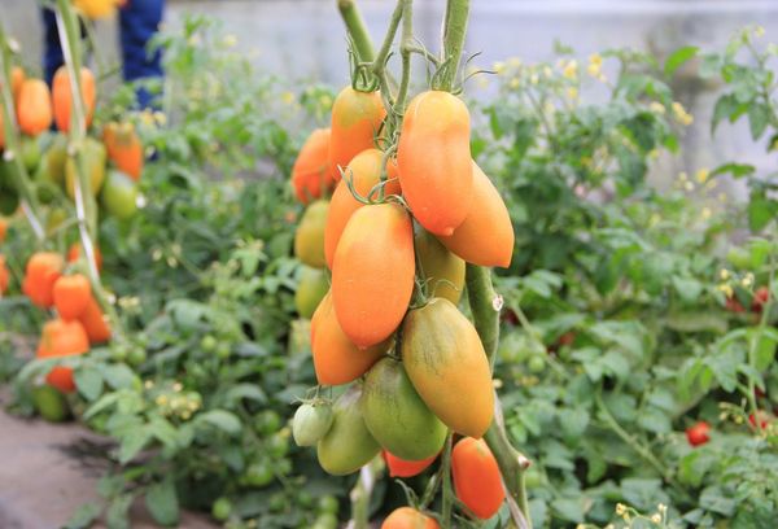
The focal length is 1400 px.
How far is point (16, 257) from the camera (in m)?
1.917
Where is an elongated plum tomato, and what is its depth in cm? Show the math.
Location: (374, 272)
Opposite edges: (363, 346), (385, 202)
Size in the image = √((385 − 363)² + (346 − 202)²) = 146 px
True size ≈ 8.4 cm
Depth = focal length × true size / size in the image = 1400 × 8.4 / 146 = 80.5 cm
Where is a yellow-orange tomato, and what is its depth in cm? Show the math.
Location: (436, 161)
Opposite edges: (432, 91), (440, 234)
Size in the image = √((440 − 432)² + (234 − 91)²) = 143 px
True size ≈ 8.2 cm
Depth = focal length × true size / size in the image = 1400 × 8.2 / 143 = 80.3 cm
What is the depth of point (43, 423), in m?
1.648
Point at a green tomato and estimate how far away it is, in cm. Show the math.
Location: (119, 195)
Opposite edges: (113, 170), (125, 219)
Size in the image = √((125 − 113)² + (219 − 170)²) = 50 px
True size ≈ 6.0 cm
Depth = focal length × true size / size in the image = 1400 × 6.0 / 50 = 168.0 cm
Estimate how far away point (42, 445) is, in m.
1.543
